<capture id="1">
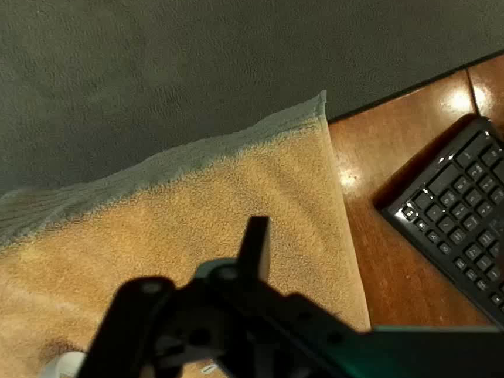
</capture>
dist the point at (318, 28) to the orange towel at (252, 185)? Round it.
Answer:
Approx. 80 cm.
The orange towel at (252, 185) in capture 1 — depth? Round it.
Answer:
Approx. 41 cm.
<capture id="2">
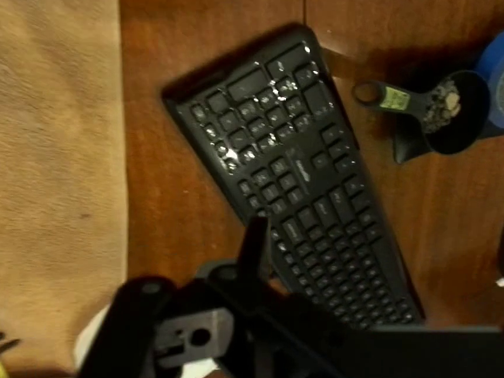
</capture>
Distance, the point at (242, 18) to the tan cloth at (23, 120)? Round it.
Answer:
Approx. 19 cm.
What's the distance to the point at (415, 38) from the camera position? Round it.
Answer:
Approx. 39 cm.
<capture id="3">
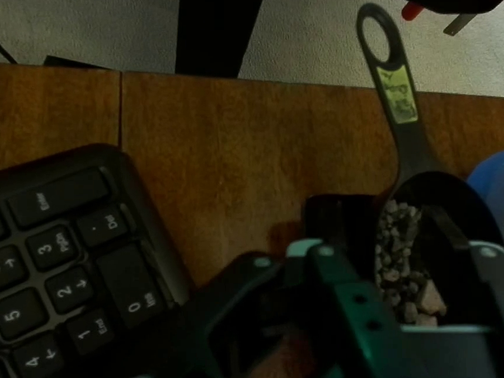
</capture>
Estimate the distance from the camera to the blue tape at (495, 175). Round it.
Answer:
Approx. 21 cm.
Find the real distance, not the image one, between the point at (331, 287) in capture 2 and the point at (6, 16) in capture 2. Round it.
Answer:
Approx. 39 cm.
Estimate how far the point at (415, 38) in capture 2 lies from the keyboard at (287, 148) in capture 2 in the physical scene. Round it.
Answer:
Approx. 16 cm.
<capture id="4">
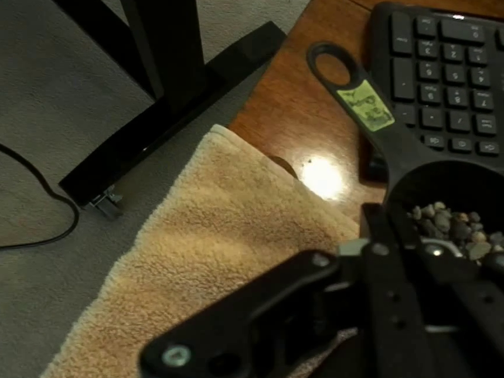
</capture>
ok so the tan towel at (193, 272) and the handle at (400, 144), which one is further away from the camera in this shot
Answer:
The tan towel.
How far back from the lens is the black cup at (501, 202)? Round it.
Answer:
Approx. 17 cm.
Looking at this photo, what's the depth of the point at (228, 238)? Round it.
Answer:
Approx. 26 cm.
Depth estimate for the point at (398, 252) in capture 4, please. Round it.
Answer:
Approx. 12 cm.
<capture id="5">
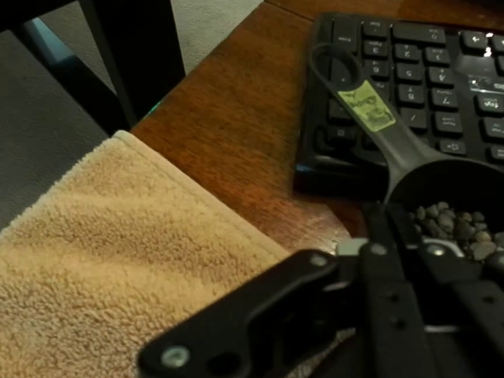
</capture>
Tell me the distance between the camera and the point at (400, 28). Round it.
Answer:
Approx. 26 cm.
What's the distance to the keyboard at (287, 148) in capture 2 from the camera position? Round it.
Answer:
Approx. 40 cm.
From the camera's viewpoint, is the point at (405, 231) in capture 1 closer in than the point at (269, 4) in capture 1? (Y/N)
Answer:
Y.
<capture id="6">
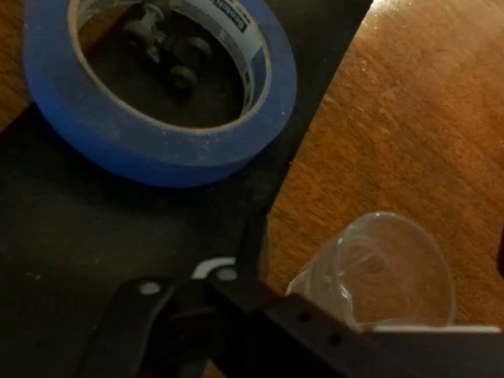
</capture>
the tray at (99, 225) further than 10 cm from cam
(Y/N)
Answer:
Y.
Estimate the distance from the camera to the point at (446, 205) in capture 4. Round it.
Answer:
Approx. 18 cm.
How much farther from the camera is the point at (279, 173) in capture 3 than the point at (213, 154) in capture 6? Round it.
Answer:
7 cm.
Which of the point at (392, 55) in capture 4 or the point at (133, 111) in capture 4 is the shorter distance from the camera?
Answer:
The point at (392, 55) in capture 4.
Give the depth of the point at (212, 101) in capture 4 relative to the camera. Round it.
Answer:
Approx. 103 cm.
